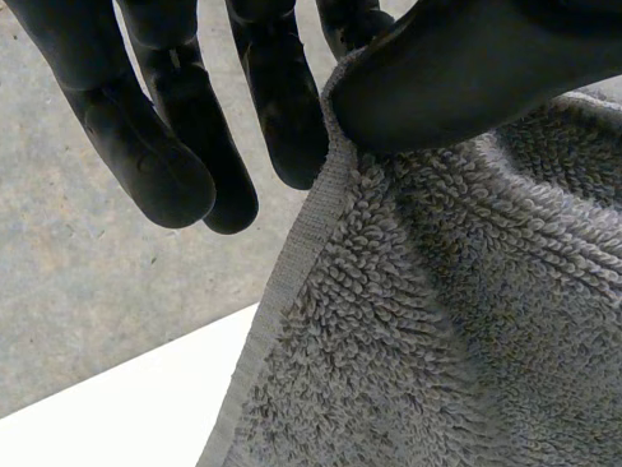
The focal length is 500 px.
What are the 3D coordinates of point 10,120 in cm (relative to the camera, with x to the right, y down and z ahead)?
(-31.8, -12.0, 53.5)

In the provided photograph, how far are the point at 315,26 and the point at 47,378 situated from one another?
52.7cm

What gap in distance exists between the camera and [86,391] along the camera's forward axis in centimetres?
55.7

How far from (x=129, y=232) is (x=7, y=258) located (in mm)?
129

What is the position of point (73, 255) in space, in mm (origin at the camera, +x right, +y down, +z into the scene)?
(-269, 25, 572)

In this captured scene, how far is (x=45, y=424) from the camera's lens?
50.9cm

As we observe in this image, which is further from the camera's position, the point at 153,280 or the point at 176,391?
the point at 153,280

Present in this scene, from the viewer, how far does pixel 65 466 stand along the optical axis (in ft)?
1.369

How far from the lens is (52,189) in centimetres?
55.6

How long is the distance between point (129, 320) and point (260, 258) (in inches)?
6.81

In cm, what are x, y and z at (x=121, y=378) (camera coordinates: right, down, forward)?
(-20.9, 16.0, 55.7)

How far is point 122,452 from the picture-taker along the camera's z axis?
408mm

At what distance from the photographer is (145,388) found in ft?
1.675

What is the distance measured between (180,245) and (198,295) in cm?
6.6

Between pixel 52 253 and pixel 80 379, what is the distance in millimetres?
152

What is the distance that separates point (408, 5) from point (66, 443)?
0.635 meters

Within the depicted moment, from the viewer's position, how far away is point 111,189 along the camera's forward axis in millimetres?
574

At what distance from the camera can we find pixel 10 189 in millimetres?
544

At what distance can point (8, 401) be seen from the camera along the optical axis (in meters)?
0.569

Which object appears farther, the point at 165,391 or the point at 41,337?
the point at 41,337
